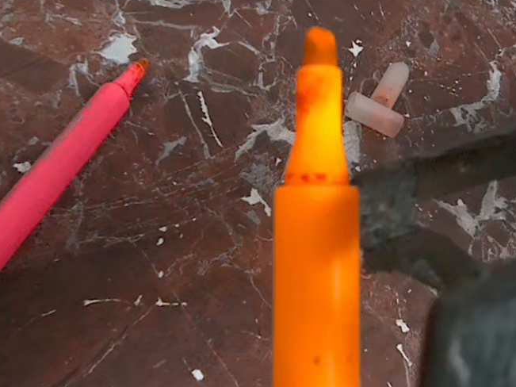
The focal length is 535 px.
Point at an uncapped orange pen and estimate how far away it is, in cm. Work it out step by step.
Pixel: (315, 292)
Edges: (272, 347), (360, 347)
Size in the image = 360 - 272 = 88 px
Physical size ≈ 1.5 cm
Distance = focal length × physical size / size in the image = 535 × 1.5 / 88 = 9.1 cm
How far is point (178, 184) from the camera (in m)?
0.265
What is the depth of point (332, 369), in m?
0.087
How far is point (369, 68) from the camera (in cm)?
36.5
